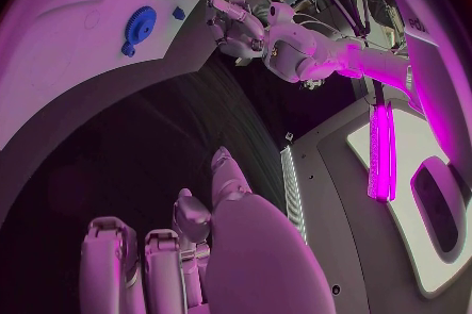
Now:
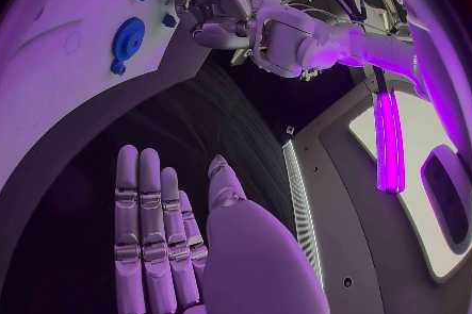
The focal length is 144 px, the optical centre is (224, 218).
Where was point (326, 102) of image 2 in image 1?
[327, 113]
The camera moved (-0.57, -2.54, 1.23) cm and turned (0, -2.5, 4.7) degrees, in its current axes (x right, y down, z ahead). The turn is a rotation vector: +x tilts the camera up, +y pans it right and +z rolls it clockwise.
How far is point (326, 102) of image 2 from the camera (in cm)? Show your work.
Match in image 1: (327, 113)
Lens distortion: too large to triangulate
Estimated depth: about 201.0 cm
